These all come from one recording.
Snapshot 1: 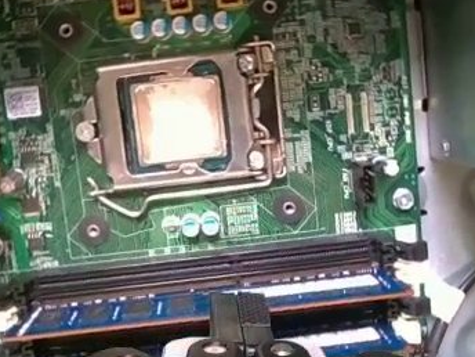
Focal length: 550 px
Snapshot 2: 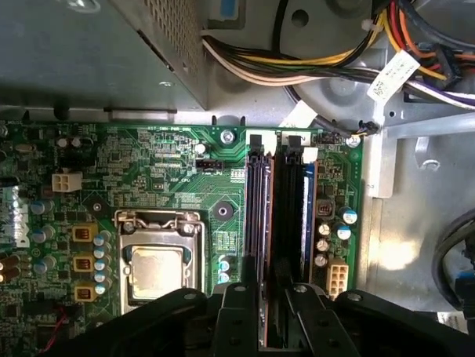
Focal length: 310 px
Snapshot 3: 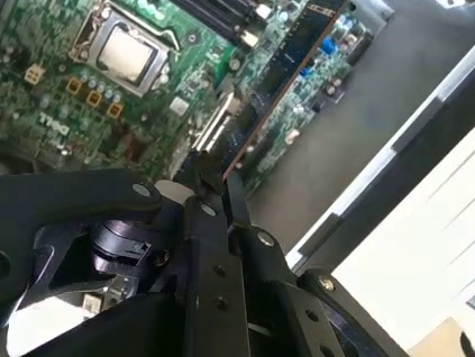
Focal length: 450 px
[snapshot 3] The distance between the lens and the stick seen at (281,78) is 14.8 centimeters.
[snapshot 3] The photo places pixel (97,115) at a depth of 36.7 centimeters.
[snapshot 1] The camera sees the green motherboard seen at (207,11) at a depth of 19.7 centimeters.
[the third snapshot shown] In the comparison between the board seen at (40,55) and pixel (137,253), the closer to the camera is pixel (137,253).
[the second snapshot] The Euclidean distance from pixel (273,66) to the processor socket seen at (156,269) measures 13.5 centimeters.
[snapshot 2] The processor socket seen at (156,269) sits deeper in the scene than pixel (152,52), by 10.7 centimeters.
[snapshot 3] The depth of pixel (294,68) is 14.4 centimeters.
